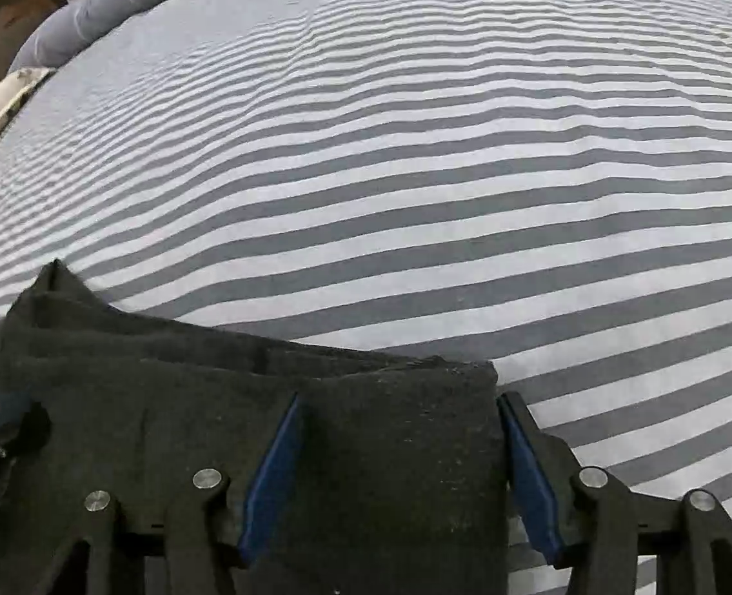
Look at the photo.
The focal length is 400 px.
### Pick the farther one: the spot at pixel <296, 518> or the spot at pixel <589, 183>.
The farther one is the spot at pixel <589, 183>.

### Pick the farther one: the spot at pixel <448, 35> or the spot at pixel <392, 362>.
The farther one is the spot at pixel <448, 35>.

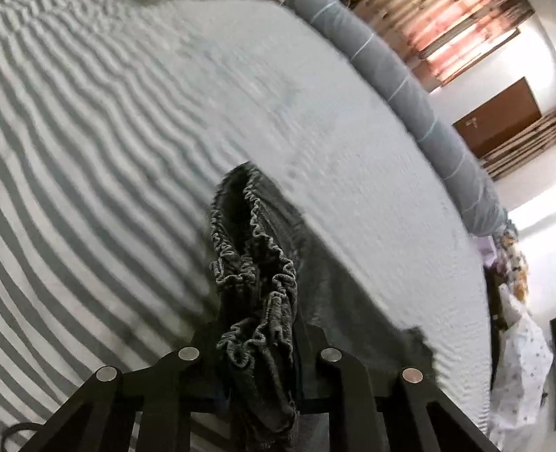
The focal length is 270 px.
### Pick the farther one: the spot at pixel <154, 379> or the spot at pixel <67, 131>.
The farther one is the spot at pixel <67, 131>.

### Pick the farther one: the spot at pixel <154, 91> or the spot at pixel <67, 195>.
The farther one is the spot at pixel <154, 91>.

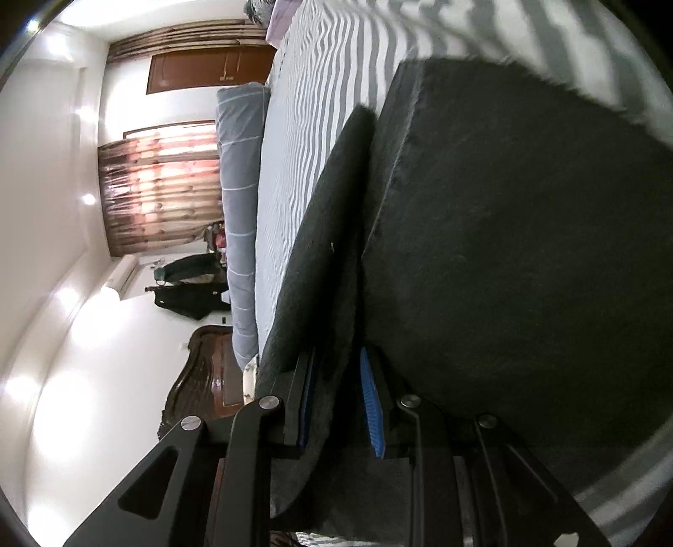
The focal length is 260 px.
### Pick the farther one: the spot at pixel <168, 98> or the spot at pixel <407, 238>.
The farther one is the spot at pixel <168, 98>.

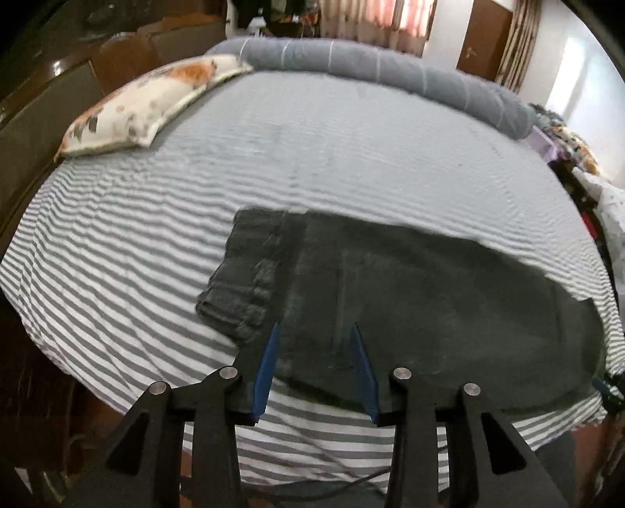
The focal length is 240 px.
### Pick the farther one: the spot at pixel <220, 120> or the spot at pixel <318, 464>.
The farther one is the spot at pixel <220, 120>.

